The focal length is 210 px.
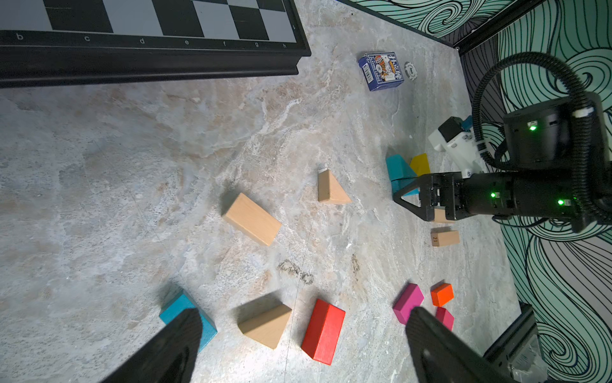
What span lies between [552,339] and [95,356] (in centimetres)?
95.1

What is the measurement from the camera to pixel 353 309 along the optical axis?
0.314 meters

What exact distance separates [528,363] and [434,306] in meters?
0.378

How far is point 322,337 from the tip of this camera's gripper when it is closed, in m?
0.193

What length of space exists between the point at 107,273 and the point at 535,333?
932mm

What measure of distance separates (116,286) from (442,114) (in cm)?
65.6

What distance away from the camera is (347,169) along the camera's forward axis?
0.349m

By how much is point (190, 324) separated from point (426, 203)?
350 millimetres

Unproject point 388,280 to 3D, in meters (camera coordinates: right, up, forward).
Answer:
(0.143, -0.131, 0.355)

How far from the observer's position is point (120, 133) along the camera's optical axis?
0.214 m

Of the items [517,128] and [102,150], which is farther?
[517,128]

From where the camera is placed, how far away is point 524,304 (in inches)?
23.54

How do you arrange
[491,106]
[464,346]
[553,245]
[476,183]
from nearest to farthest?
[464,346] < [476,183] < [553,245] < [491,106]

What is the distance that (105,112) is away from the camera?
0.693 ft

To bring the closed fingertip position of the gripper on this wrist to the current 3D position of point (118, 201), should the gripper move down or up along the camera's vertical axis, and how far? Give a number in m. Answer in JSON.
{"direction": "up", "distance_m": 0.045}

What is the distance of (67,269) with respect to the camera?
183 millimetres

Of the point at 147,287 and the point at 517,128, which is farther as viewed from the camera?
the point at 517,128

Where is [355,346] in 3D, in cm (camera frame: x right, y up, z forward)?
(7.7, -20.2, 30.7)

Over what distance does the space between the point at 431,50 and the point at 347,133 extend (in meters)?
0.388

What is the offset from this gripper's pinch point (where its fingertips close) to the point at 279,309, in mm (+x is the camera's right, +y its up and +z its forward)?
(-26, -74, 155)

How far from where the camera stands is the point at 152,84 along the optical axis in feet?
0.767

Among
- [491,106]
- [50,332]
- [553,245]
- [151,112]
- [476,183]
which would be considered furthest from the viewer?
[491,106]

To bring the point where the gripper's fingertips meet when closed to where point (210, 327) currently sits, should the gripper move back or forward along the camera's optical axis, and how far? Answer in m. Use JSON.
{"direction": "forward", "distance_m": 0.110}

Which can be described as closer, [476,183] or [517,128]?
[517,128]

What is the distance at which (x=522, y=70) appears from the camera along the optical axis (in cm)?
55.2

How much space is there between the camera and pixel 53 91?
0.642 ft

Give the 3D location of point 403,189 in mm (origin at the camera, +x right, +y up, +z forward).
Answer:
(177, 9, 375)
